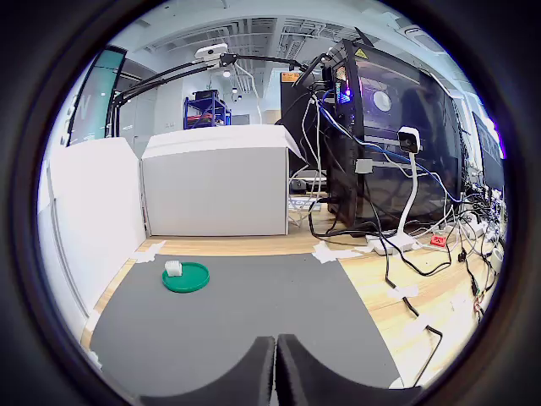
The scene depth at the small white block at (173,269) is 14 inches.
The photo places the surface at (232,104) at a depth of 213 inches.
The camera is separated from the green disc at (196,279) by 14 inches.
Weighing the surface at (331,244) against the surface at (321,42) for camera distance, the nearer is the surface at (331,244).
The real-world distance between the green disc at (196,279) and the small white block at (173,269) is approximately 2 inches.
